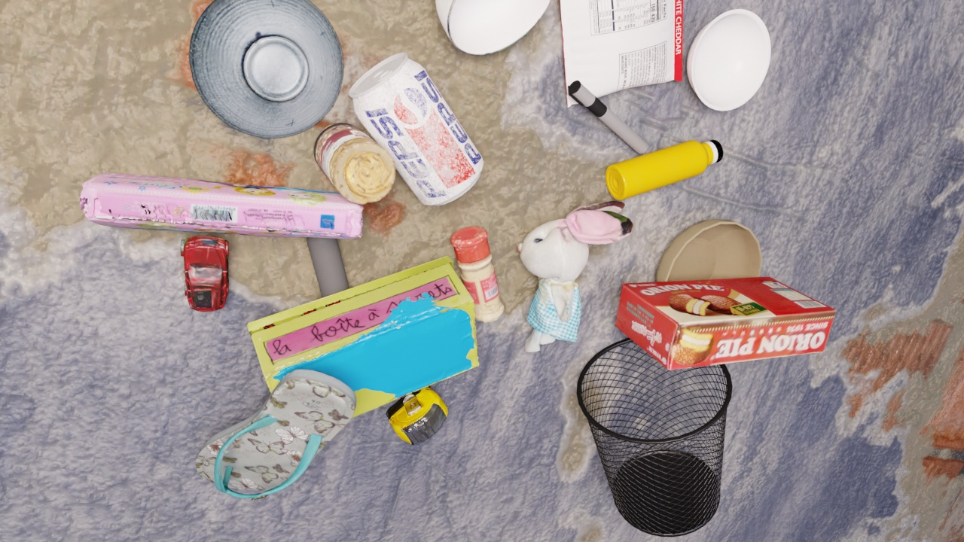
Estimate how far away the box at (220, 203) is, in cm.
61.9
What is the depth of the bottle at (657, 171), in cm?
82.3
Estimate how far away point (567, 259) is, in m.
0.753
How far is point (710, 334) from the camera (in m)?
0.797
